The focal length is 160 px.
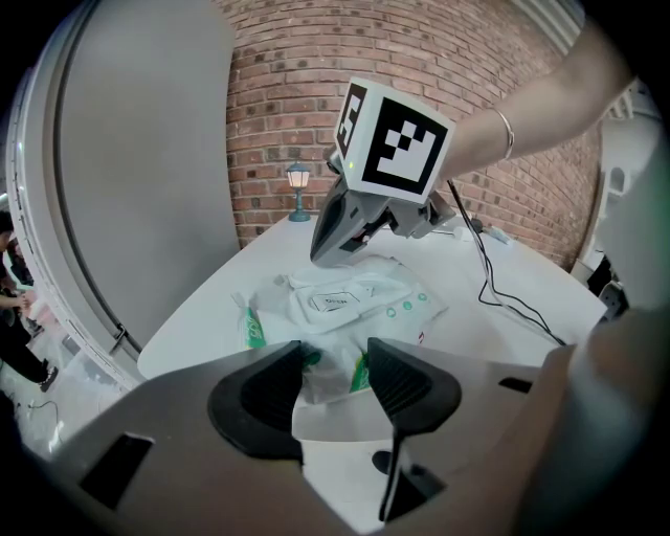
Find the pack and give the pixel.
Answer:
[356, 303]

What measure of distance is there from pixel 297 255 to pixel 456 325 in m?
0.27

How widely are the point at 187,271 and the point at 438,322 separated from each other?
1.725 ft

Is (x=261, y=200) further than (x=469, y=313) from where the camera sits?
Yes

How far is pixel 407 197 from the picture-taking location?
0.275ft

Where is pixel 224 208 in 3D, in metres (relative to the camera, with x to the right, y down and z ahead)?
(-0.374, -0.196, 0.461)

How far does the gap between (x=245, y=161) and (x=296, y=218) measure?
318mm

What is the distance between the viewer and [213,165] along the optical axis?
36.3cm

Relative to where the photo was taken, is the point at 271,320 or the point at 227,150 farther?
the point at 227,150

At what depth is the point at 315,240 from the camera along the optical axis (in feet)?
0.68

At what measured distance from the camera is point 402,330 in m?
0.10

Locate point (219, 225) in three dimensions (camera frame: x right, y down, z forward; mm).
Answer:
(-375, -133, 444)

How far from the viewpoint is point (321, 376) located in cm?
9.8

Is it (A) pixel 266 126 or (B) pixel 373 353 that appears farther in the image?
(A) pixel 266 126

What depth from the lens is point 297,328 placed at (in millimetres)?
103

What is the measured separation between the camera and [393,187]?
7.9 cm

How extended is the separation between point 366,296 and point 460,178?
744 millimetres

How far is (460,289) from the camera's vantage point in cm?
21.4
